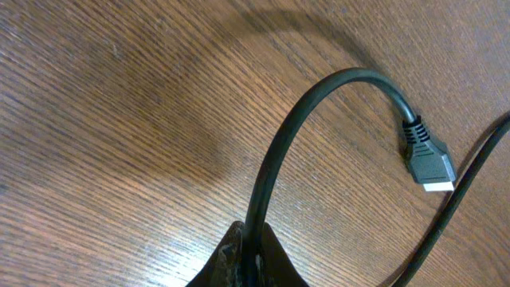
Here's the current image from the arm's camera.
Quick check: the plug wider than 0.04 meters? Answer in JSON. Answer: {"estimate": false}
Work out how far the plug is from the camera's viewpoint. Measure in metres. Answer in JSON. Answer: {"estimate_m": 0.149}
